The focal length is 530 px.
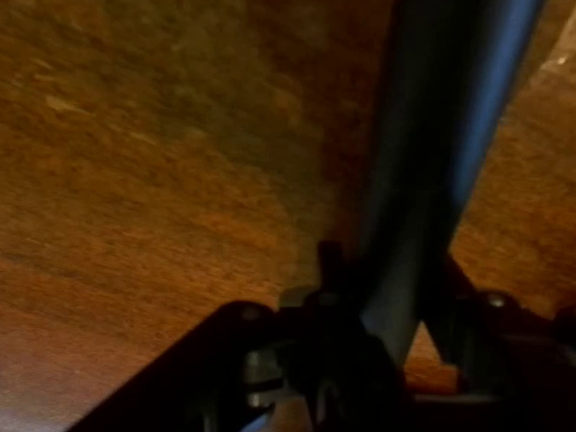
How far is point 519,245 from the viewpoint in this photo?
194 millimetres

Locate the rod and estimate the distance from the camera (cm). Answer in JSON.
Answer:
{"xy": [444, 102], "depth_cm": 10.6}

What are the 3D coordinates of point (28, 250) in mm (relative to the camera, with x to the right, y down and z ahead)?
(-105, 14, 215)

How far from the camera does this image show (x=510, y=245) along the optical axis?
195 millimetres

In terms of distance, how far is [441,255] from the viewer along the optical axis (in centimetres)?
14.0

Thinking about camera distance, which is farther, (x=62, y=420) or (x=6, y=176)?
(x=62, y=420)

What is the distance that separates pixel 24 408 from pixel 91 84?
245 mm

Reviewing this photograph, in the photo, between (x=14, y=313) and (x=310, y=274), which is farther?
(x=14, y=313)

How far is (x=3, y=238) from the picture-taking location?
0.21 metres

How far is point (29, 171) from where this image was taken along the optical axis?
0.608ft

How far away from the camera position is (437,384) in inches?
10.50

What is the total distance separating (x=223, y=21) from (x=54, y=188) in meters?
0.09

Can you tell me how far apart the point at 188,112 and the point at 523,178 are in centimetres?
10.9

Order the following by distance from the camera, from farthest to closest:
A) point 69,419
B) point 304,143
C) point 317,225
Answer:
point 69,419 > point 317,225 > point 304,143

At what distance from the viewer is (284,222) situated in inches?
7.67

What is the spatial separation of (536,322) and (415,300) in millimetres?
33

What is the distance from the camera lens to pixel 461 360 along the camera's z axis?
0.13 m

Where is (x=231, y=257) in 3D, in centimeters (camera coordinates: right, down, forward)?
(-2.2, 1.6, 21.0)
